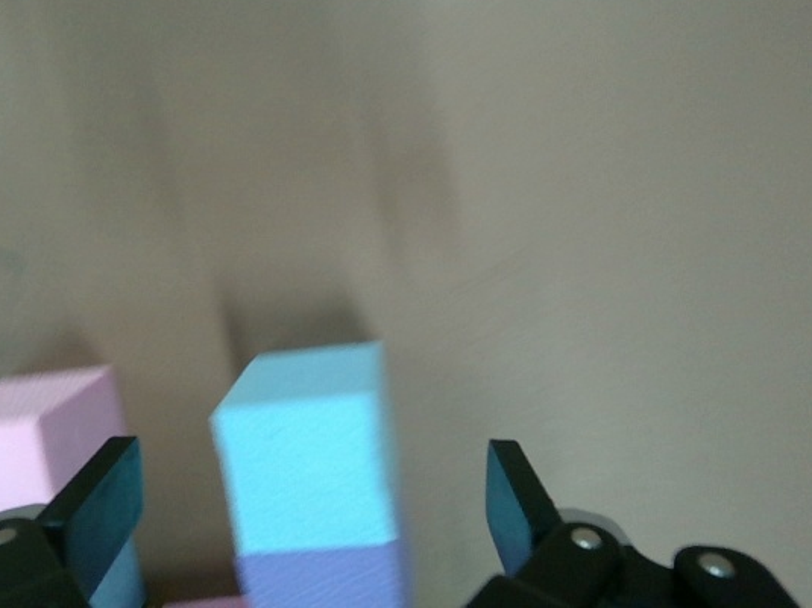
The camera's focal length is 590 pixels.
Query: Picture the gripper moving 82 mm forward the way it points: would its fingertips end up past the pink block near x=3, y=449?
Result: Yep
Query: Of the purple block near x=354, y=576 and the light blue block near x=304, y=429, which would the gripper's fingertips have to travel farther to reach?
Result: purple block
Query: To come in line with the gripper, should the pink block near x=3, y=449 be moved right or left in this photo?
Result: right
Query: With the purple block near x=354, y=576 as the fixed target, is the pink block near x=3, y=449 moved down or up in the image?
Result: down
